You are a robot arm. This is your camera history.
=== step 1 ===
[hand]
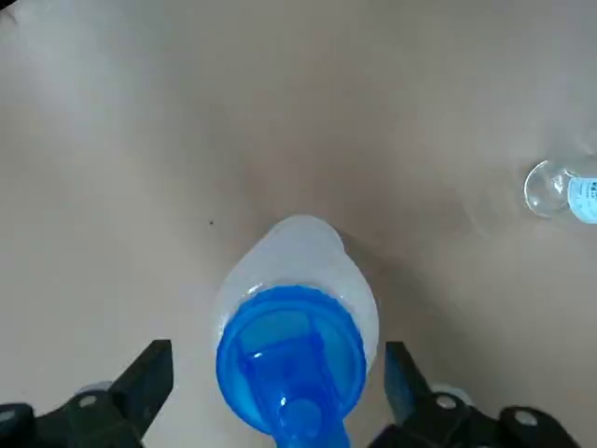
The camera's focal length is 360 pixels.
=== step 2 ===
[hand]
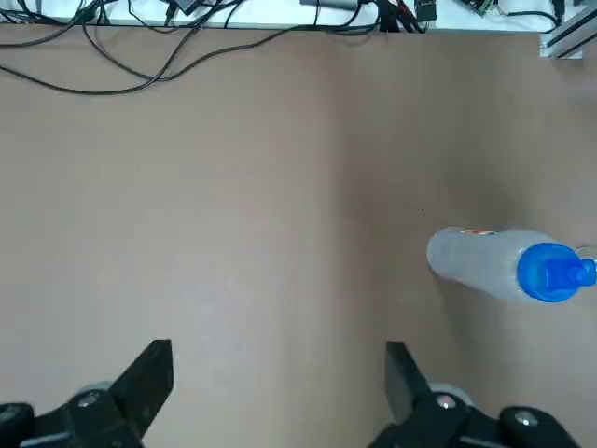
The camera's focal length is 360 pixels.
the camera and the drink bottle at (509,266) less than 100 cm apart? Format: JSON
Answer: {"value": true}
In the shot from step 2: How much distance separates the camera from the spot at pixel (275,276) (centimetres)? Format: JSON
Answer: {"value_cm": 60.8}
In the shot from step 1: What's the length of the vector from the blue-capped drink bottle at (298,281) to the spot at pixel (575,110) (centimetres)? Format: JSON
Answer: {"value_cm": 37.5}
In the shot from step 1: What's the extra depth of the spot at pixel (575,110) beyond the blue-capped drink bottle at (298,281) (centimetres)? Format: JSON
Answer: {"value_cm": 20.5}
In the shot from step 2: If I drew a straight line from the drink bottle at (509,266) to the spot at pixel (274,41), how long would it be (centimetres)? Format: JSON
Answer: {"value_cm": 49.4}
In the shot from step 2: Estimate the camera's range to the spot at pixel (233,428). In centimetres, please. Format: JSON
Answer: {"value_cm": 60.7}
